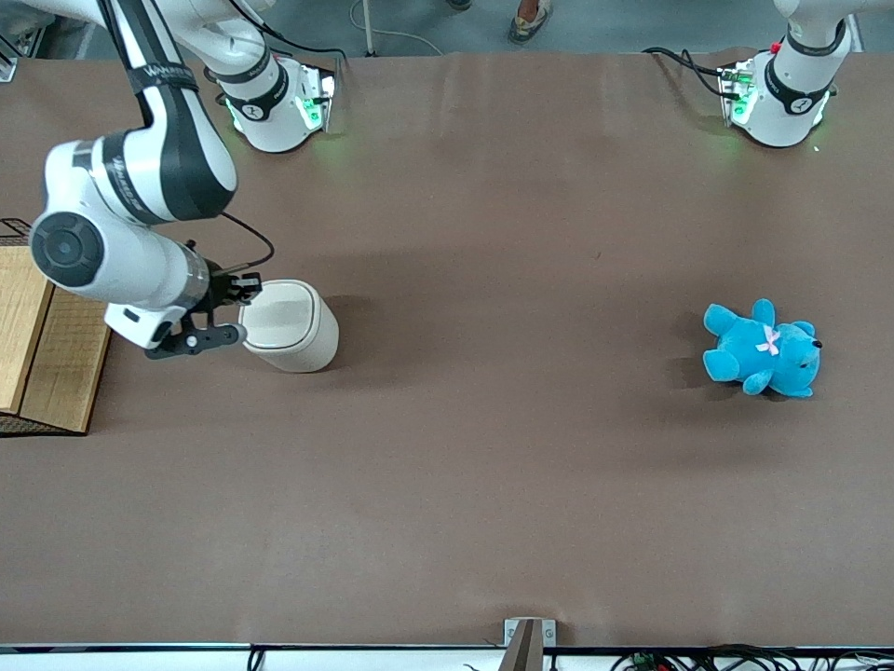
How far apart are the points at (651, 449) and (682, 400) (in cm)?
10.5
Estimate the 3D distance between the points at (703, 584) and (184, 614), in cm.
83.1
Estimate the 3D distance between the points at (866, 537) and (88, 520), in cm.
129.8
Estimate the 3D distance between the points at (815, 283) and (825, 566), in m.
0.505
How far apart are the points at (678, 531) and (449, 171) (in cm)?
81.9
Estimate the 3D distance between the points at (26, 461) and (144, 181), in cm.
77.1
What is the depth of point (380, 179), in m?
1.271
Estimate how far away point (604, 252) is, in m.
1.198
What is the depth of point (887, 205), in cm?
122.6
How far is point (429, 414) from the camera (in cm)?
109.0
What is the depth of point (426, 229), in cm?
122.5
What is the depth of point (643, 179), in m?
1.254
